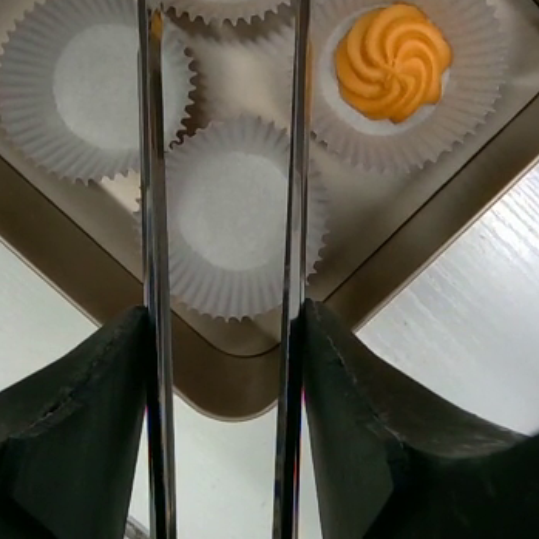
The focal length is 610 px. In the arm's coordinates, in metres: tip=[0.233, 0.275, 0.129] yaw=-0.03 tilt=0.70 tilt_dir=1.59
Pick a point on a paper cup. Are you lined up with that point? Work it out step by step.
Paper cup: at (67, 70)
Where the gripper would land if it went straight down: (246, 243)
Error right in the picture: about -0.066 m
Error up in the picture: about 0.068 m
Picture right, in the arm's axes = (cos(yaw), sin(yaw)) = (cos(-0.03), sin(-0.03)) = (1.000, -0.030)
Picture up, in the arm's axes = (-sin(yaw), cos(yaw)) = (0.030, 1.000)
Move = error right * picture right + error up * picture up = -0.066 * (1.000, -0.030) + 0.068 * (0.030, 1.000) = (-0.064, 0.070) m
New position = tip + move = (0.233, 0.275) + (-0.064, 0.070) = (0.169, 0.345) m
Length of the move = sqrt((-0.064)^2 + 0.070^2) = 0.095 m
Lined up (within 0.02 m)? 0.095 >= 0.02, so no
